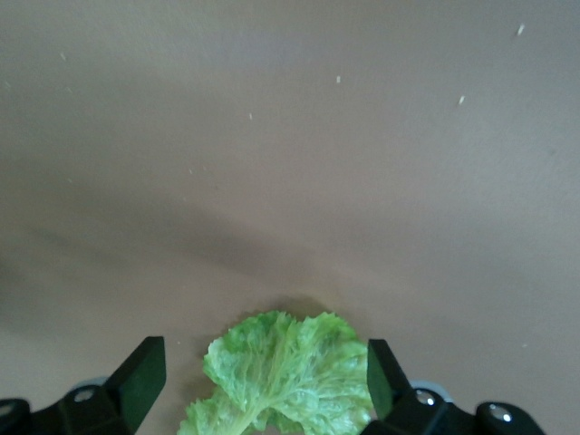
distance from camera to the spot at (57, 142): 0.217 metres
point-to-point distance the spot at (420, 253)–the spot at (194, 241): 0.149 metres
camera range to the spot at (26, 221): 0.232 metres
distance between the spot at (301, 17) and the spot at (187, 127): 0.091 metres
